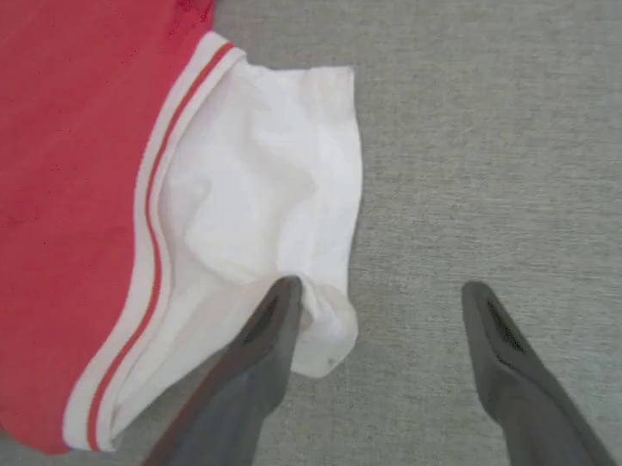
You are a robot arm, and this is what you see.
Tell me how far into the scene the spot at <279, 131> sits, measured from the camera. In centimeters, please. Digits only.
16
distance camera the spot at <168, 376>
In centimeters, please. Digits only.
15
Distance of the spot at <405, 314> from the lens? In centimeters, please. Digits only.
14
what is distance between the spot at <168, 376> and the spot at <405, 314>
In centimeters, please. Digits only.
8
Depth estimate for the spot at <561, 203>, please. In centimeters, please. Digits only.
14
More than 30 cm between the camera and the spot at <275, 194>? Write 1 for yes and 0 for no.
0
